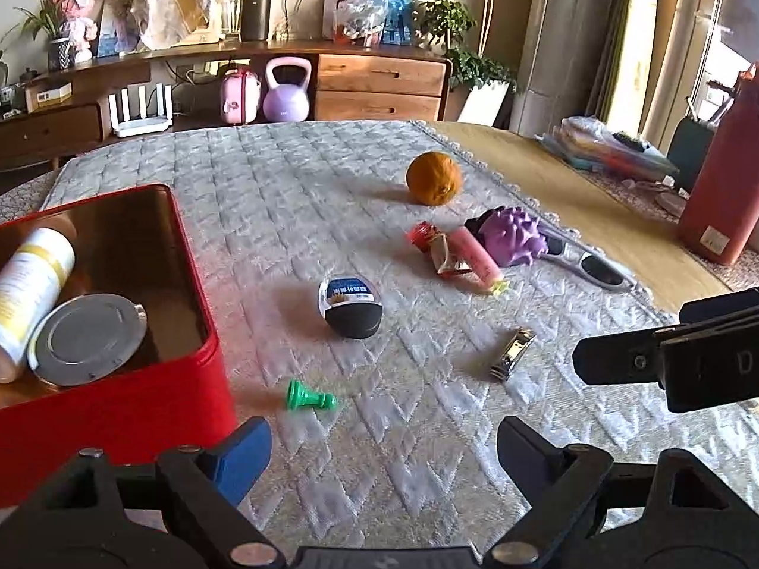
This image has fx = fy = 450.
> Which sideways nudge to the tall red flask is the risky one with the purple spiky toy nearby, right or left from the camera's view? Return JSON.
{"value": "left"}
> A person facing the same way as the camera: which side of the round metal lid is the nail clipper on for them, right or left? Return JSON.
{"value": "right"}
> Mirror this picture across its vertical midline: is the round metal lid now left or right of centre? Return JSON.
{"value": "right"}
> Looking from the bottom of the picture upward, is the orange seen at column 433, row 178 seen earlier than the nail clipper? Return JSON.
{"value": "no"}
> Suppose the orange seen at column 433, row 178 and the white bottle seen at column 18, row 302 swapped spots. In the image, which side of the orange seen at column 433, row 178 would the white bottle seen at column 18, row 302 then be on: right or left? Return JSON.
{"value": "right"}
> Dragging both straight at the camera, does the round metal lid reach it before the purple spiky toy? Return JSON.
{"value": "yes"}
